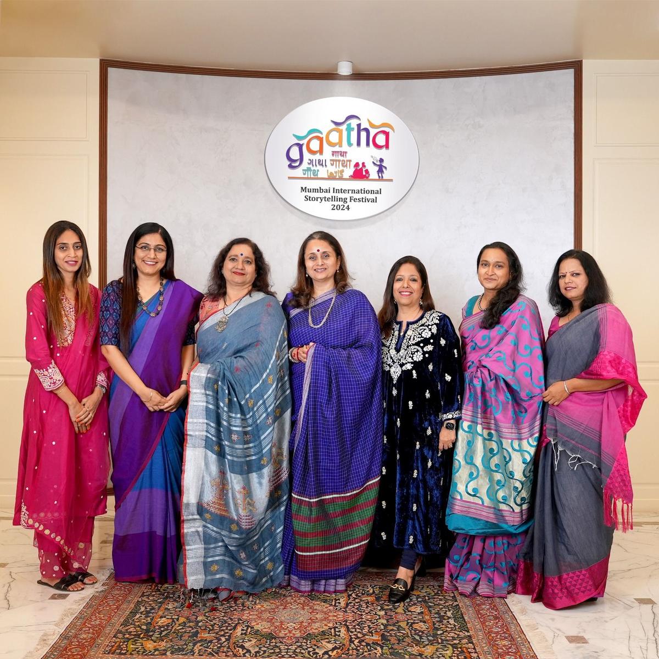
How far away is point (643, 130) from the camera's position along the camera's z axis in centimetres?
411

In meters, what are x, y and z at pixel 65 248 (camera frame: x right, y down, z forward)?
(-1.18, -0.36, 2.89)

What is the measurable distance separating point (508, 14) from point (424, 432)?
2308 mm

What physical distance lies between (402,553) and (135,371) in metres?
1.46

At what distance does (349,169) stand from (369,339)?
67.5 inches

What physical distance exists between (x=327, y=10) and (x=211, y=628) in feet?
10.0

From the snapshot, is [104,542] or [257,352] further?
[104,542]

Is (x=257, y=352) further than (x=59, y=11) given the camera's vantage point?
No

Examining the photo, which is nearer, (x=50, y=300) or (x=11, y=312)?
(x=50, y=300)

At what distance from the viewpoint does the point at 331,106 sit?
4.21m

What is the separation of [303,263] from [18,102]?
7.85ft

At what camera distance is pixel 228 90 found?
420 cm

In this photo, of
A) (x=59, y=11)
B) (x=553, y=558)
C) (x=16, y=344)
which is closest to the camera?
(x=553, y=558)

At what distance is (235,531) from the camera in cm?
272

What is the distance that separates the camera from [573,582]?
266 centimetres

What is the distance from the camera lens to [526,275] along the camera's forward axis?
4.22 meters

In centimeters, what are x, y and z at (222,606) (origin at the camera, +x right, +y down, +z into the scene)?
(-44, 114, 266)

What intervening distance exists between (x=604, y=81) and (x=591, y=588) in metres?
3.09

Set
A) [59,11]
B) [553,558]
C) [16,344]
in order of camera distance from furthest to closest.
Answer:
[16,344], [59,11], [553,558]

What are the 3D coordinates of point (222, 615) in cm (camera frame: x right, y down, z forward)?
(-43, 114, 257)

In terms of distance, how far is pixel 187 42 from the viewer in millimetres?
3818

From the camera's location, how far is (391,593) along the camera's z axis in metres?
2.77

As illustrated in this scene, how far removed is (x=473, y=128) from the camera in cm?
420
